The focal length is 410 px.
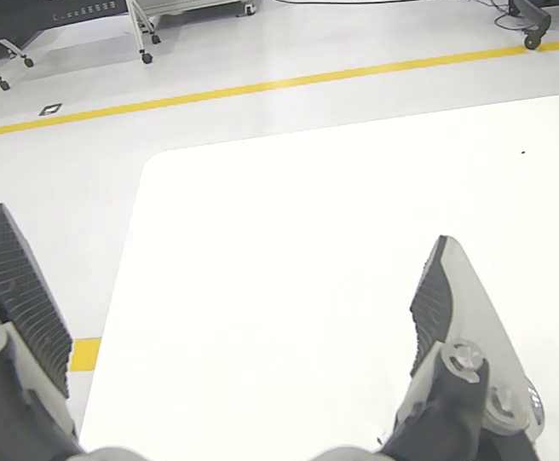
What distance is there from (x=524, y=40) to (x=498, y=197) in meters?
2.259

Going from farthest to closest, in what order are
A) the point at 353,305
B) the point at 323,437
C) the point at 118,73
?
the point at 118,73, the point at 353,305, the point at 323,437

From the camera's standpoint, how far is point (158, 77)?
2364 mm

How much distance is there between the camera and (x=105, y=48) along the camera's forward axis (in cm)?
279.7

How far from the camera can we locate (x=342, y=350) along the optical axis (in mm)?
305

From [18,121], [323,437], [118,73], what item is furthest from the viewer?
[118,73]

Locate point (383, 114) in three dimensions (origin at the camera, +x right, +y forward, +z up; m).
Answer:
(0.455, 1.829, 0.510)

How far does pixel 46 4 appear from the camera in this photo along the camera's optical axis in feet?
7.851

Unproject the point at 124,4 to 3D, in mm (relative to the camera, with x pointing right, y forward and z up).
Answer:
(-986, 2471, 1450)

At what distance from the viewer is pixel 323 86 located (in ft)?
6.773

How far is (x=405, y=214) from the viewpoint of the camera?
389 mm

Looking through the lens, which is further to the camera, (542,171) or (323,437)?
(542,171)

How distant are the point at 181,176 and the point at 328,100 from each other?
5.376 feet

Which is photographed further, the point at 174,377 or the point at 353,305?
the point at 353,305

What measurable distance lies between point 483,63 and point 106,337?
2241mm

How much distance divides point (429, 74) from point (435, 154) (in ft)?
5.909

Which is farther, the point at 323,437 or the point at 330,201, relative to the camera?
the point at 330,201

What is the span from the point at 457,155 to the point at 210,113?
1.720 metres

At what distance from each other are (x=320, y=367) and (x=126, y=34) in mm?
3301

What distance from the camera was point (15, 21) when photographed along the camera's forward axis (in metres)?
2.416

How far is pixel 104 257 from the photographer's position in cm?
136.9

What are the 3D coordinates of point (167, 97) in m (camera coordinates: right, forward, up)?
(-0.611, 2.168, 0.728)

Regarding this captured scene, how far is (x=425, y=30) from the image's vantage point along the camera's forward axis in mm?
2370
